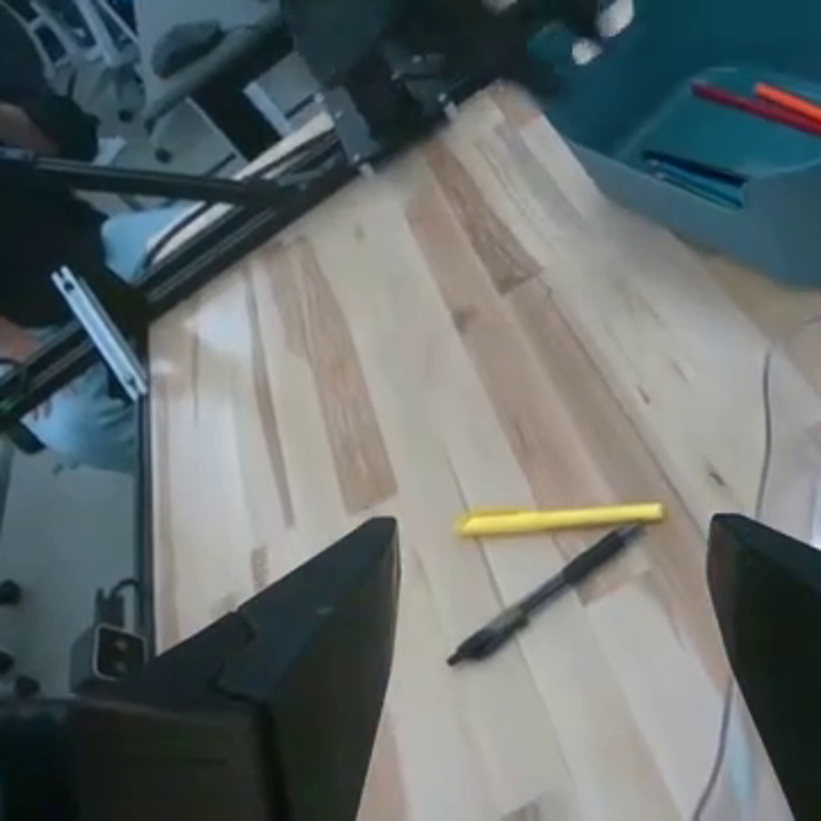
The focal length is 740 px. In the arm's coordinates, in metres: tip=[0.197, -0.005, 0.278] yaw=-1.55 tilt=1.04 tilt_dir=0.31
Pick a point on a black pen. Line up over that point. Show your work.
Black pen: at (509, 623)
Going straight down, the gripper lands at: (798, 806)
Offset right in the picture ≈ -0.138 m
Offset up in the picture ≈ 0.104 m
Picture right, in the arm's axes = (cos(yaw), sin(yaw)) = (cos(-1.55), sin(-1.55)) = (0.021, -1.000)
Picture up, in the arm's axes = (-sin(yaw), cos(yaw)) = (1.000, 0.021)
Move = offset right × picture right + offset up × picture up = -0.138 × (0.021, -1.000) + 0.104 × (1.000, 0.021) = (0.101, 0.140) m
Target = tip + move = (0.197, -0.005) + (0.101, 0.140) = (0.298, 0.135) m
Length of the move = √(0.101² + 0.140²) = 0.173 m
Lined up before the move (within 0.02 m)? 0.173 ≥ 0.02, so no
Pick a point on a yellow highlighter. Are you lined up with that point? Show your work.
Yellow highlighter: at (498, 521)
Going straight down, the gripper lands at: (798, 806)
Offset right in the picture ≈ -0.143 m
Offset up in the picture ≈ 0.170 m
Picture right, in the arm's axes = (cos(yaw), sin(yaw)) = (cos(-1.55), sin(-1.55)) = (0.021, -1.000)
Picture up, in the arm's axes = (-sin(yaw), cos(yaw)) = (1.000, 0.021)
Move = offset right × picture right + offset up × picture up = -0.143 × (0.021, -1.000) + 0.170 × (1.000, 0.021) = (0.167, 0.147) m
Target = tip + move = (0.197, -0.005) + (0.167, 0.147) = (0.364, 0.142) m
Length of the move = √(0.167² + 0.147²) = 0.222 m
Lined up (within 0.02 m)? 0.222 ≥ 0.02, so no
